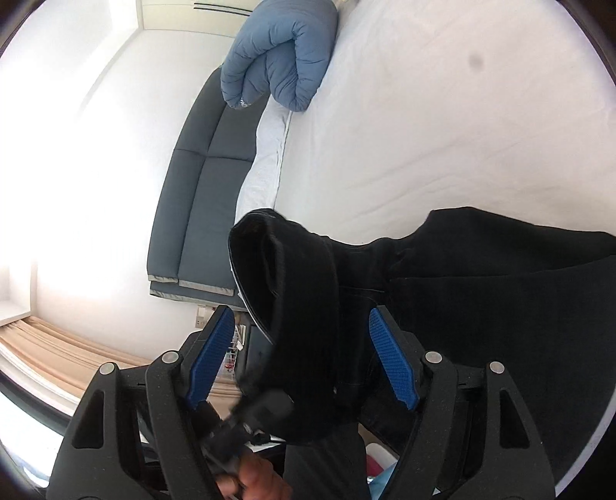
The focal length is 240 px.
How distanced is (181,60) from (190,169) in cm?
140.9

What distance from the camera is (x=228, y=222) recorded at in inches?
60.37

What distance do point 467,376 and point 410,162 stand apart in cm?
29.2

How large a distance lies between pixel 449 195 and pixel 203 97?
2016 millimetres

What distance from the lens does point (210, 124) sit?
1534 millimetres

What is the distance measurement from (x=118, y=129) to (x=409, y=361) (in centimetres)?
233.1

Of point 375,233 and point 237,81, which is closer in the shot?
point 375,233

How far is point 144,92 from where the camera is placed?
1.460 meters

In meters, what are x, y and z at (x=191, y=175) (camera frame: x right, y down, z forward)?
(-0.787, -0.500, 1.466)

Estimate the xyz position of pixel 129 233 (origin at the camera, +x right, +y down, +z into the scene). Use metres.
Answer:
(-1.322, -0.112, 1.439)

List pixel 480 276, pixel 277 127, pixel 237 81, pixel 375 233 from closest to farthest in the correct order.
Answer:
pixel 480 276 → pixel 375 233 → pixel 237 81 → pixel 277 127

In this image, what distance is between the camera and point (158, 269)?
1.387m

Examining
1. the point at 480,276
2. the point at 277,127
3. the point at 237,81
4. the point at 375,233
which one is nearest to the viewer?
the point at 480,276

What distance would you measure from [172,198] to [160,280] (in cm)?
56.0

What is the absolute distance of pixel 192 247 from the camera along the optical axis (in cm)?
145.8

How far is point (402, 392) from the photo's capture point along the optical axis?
0.228 ft

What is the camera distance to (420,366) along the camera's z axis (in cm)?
7.1

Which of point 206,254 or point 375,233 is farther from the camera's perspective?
point 206,254

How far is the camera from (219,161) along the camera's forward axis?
5.061 feet

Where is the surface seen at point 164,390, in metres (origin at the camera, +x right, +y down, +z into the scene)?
(-0.043, 0.043, 0.055)

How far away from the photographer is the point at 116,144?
1.371 m

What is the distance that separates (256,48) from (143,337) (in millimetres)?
2006
